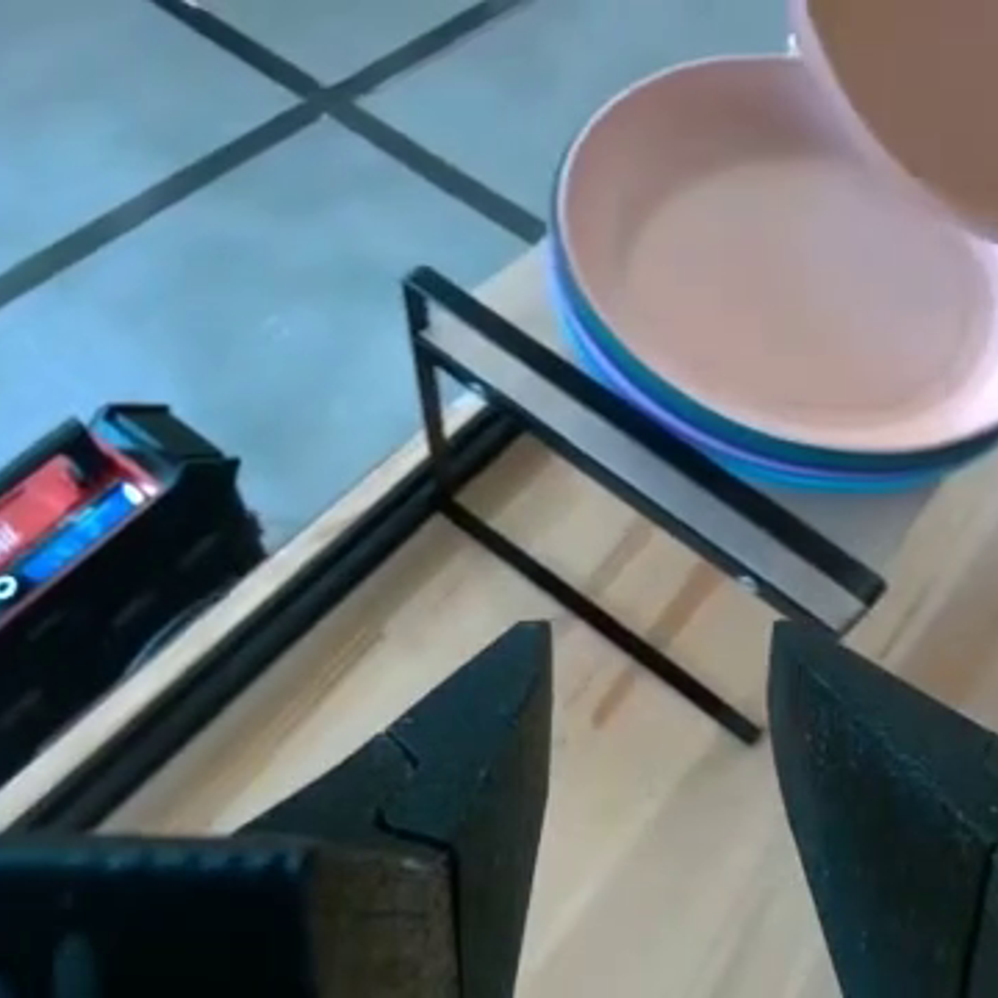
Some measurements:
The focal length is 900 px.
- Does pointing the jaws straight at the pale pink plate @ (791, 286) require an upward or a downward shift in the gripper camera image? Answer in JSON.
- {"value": "up"}
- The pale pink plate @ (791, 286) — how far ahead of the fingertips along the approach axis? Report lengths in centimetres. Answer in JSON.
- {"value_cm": 25.7}
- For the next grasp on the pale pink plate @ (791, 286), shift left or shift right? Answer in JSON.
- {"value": "right"}
